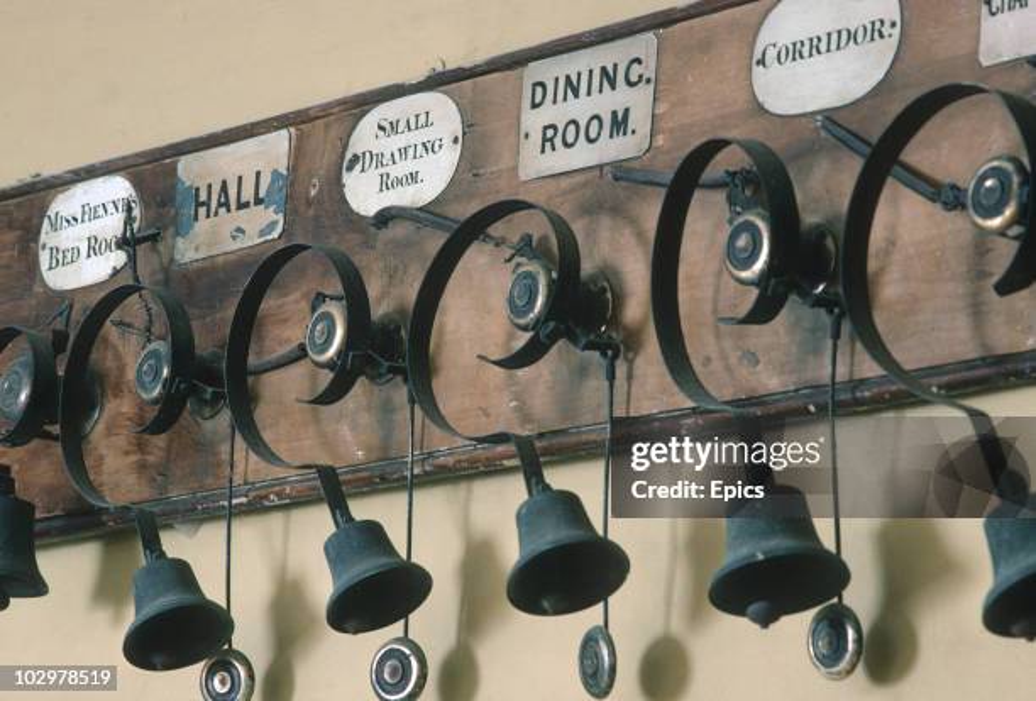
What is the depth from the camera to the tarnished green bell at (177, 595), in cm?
257.2
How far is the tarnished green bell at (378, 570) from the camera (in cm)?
244.9
